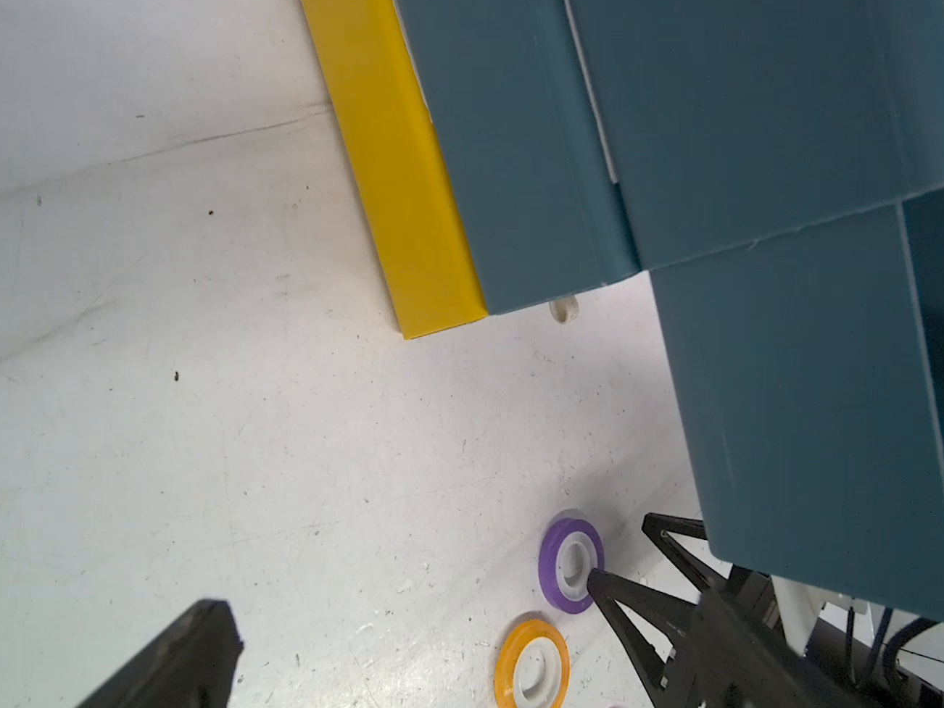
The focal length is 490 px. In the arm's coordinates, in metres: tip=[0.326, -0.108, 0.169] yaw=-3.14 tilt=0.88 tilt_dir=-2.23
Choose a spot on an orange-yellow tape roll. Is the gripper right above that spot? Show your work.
Orange-yellow tape roll: pixel (529, 704)
Where the gripper would land: (239, 515)
Gap right in the picture ≈ 0.176 m
Gap up in the picture ≈ -0.118 m
Picture right, in the arm's axes = (cos(yaw), sin(yaw)) = (cos(-3.14), sin(-3.14)) = (-1.000, -0.002)
Picture up, in the arm's axes = (-sin(yaw), cos(yaw)) = (0.002, -1.000)
Move = gap right · picture right + gap up · picture up = 0.176 · (-1.000, -0.002) + (-0.118) · (0.002, -1.000) = (-0.176, 0.118) m
Target = tip + move = (0.326, -0.108) + (-0.176, 0.118) = (0.150, 0.010) m
Distance to move = √((-0.176)² + 0.118²) = 0.212 m
Lined up (within 0.02 m)? 0.212 ≥ 0.02, so no
